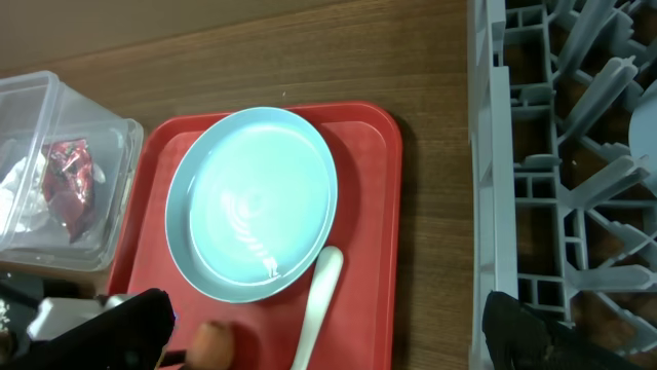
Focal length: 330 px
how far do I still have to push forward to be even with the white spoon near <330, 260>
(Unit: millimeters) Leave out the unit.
154
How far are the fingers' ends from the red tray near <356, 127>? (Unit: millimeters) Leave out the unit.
233
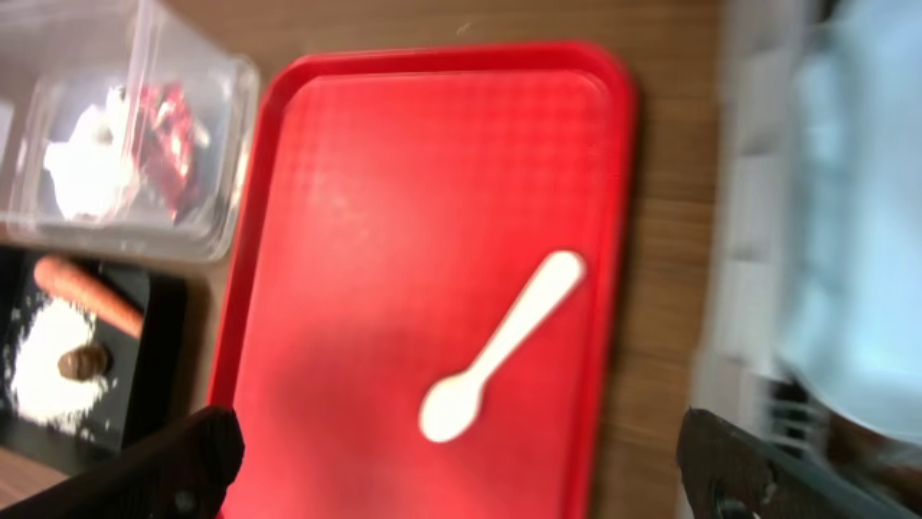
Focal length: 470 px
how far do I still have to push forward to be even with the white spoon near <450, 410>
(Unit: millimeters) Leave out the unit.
174
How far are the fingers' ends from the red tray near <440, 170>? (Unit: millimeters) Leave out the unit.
272
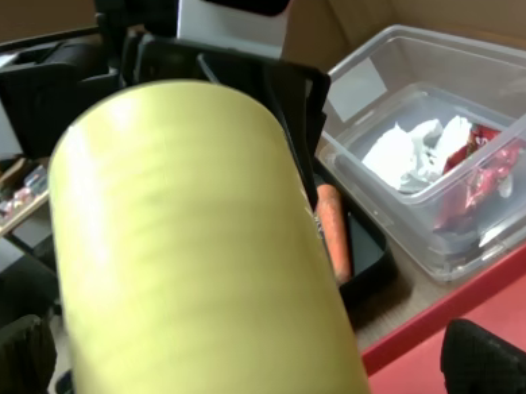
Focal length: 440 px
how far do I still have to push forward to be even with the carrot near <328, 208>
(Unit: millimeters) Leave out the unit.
397
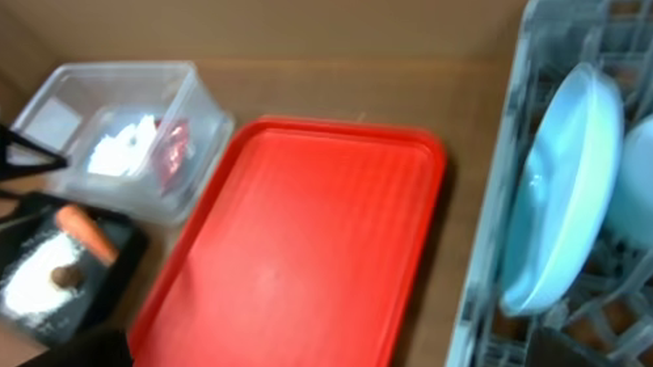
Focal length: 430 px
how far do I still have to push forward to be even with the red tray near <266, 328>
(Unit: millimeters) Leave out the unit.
279
